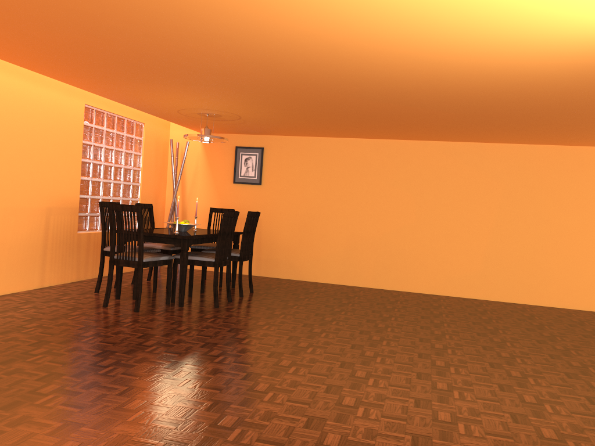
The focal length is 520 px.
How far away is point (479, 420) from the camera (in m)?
2.23

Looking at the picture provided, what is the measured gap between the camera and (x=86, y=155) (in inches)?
198

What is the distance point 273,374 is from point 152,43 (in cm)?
191

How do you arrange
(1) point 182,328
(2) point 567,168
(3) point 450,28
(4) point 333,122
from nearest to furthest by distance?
(3) point 450,28 → (1) point 182,328 → (4) point 333,122 → (2) point 567,168

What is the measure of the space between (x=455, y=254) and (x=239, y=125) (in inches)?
109

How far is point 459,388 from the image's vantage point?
2.64m

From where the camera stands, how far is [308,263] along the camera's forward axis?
6.12 metres

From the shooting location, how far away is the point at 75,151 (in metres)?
4.85

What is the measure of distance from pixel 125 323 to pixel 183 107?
2166mm

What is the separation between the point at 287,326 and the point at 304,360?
0.82m

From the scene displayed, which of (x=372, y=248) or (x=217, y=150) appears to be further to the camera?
(x=217, y=150)

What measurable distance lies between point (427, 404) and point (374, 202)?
371cm

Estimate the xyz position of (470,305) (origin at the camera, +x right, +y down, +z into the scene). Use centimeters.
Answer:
(175, 84, 520)

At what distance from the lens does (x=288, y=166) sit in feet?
20.3

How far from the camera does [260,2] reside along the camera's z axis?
2.16 m

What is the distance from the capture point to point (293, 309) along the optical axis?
4.39 m

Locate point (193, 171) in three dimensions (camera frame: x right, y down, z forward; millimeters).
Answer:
(-1303, -646, 6476)

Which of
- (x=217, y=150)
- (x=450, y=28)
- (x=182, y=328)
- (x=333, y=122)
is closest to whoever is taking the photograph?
(x=450, y=28)

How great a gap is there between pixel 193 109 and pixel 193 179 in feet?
5.80

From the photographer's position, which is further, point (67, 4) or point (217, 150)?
point (217, 150)

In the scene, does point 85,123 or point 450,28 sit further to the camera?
point 85,123

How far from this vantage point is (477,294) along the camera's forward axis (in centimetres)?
566

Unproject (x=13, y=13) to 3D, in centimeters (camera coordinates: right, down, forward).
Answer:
(-138, -102, 251)
